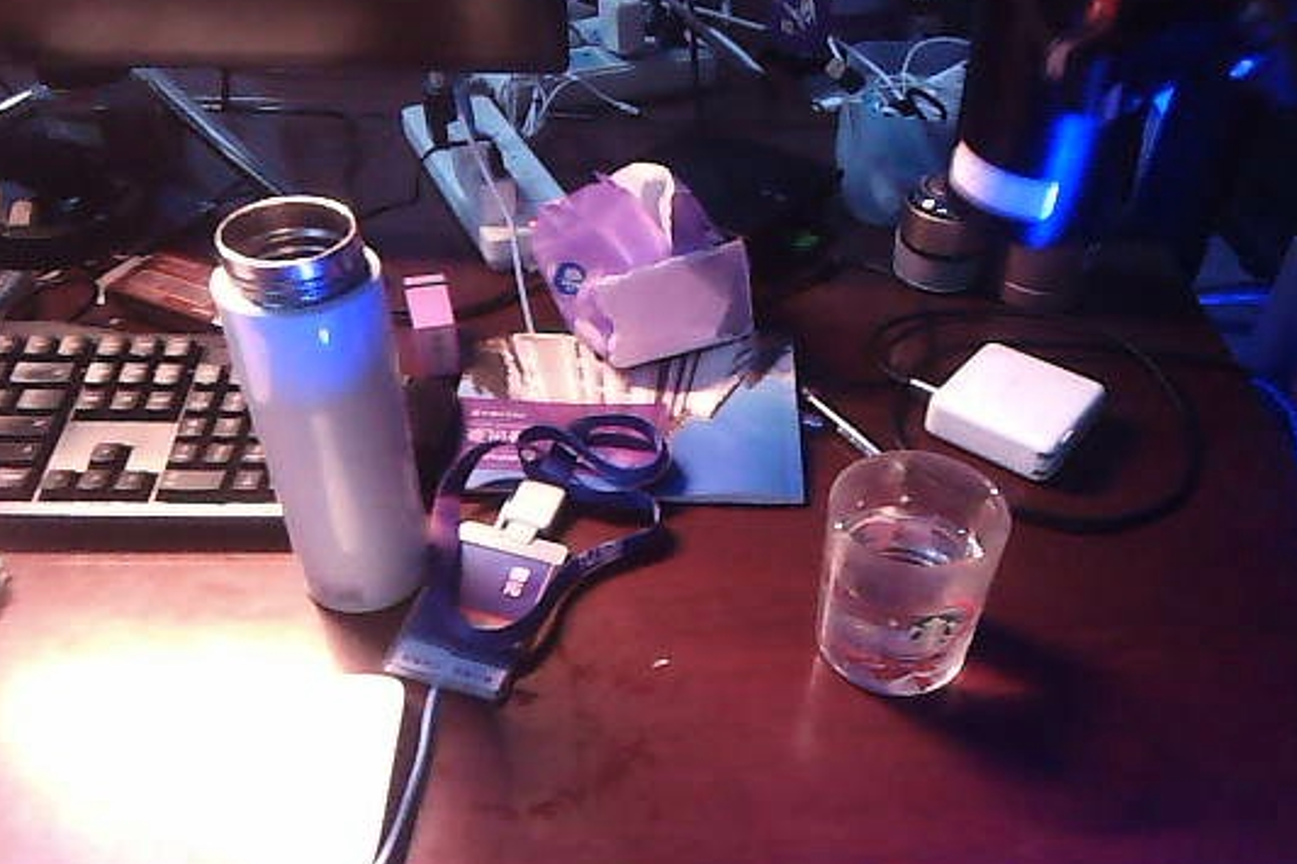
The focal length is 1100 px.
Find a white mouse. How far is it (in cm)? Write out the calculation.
Pixel: (322, 741)
Endpoints: (247, 778), (387, 798)
Size in the image = sqrt((387 - 247)**2 + (798 - 778)**2) = 141 px
Physical size ~ 6.5 cm
Depth = focal length * physical size / size in the image = 1100 * 6.5 / 141 = 50.7 cm
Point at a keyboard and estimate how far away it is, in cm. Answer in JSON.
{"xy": [3, 417], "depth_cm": 61.3}
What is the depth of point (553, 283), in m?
0.717
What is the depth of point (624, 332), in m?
0.665
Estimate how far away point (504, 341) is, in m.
0.714
